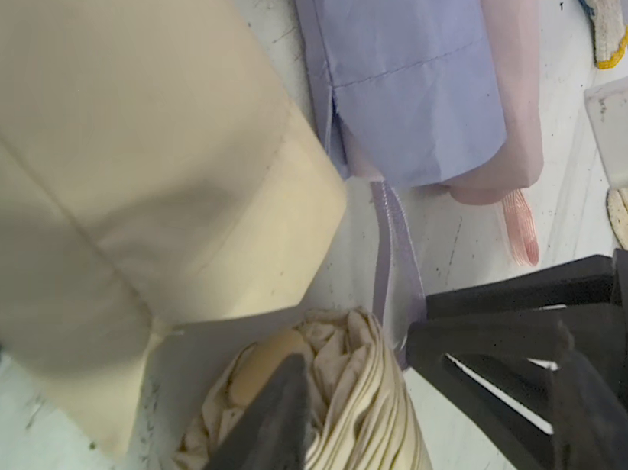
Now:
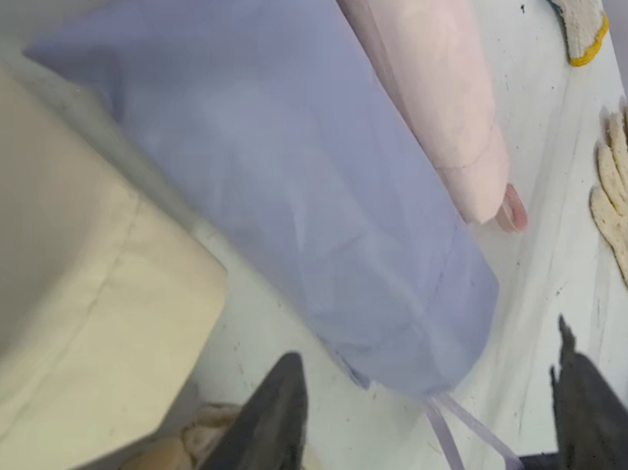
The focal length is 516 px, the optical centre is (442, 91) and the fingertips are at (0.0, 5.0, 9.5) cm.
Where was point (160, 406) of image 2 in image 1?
[303, 281]
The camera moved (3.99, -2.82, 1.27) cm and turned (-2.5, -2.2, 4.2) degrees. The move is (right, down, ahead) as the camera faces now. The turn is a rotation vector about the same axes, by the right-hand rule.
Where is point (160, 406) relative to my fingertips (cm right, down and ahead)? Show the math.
Same point in image 1: (303, 281)
Lens distortion: small
With the camera's turn undone = (303, 281) rotated by (2.5, 2.2, -4.2) degrees = (339, 263)
Shift in x = 339 - 160 = 179 px
Pixels from centre = 339 - 442 = -103 px
Depth = (focal length * move right - pixels from centre * move ahead) / shift = (516 * 3.99 - (-103) * 1.27) / 179 = (2058.84 - (-130.81)) / 179 = 2189.65 / 179 = 12.2 cm
Right of the camera ~ -6.7 cm
Down from the camera ~ 7.0 cm
From the fingertips = (right, down, depth) - fingertips = (-6.7, 7.0, 12.2) - (0.0, 5.0, 9.5) = (-6.7, 2.0, 2.7) cm
Is that point where the fingertips would close? no
